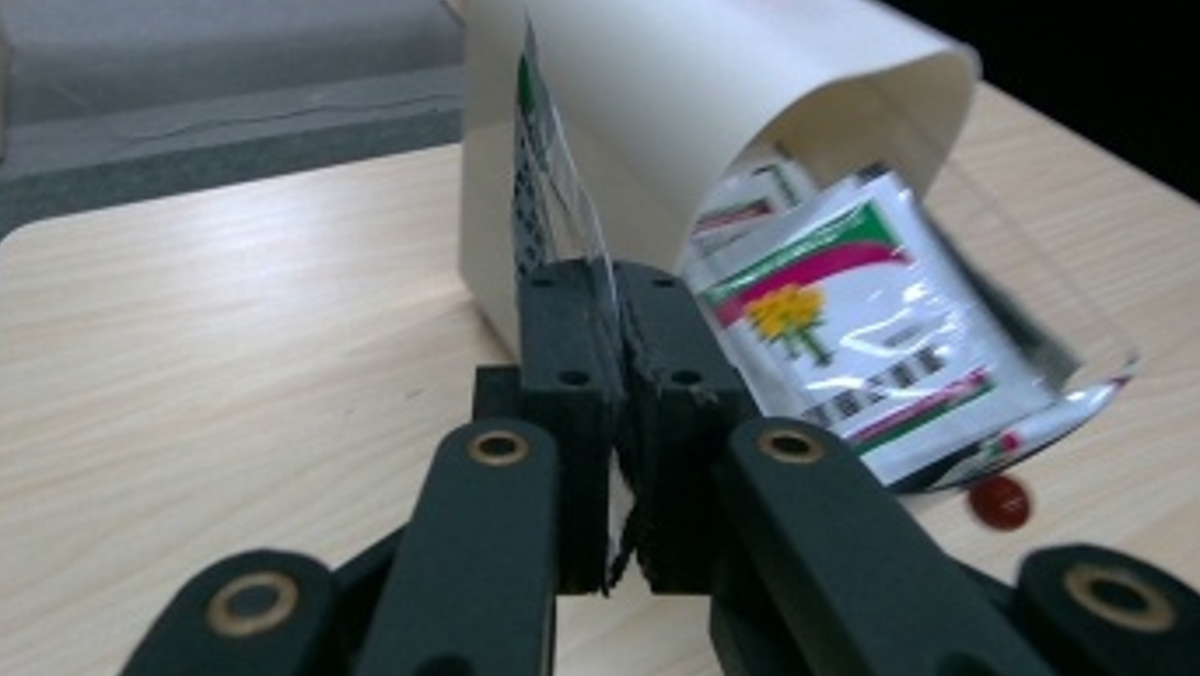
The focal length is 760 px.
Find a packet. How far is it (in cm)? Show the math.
Pixel: (872, 348)
Edge pixels: (792, 210), (942, 456)
Apparent size = sqrt((942 - 792)^2 + (456 - 210)^2) = 288 px
True size ≈ 8.2 cm
Depth = focal length * true size / apparent size = 760 * 8.2 / 288 = 21.6 cm
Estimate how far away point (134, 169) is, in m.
1.49
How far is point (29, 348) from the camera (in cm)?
38.0
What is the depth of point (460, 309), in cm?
42.9
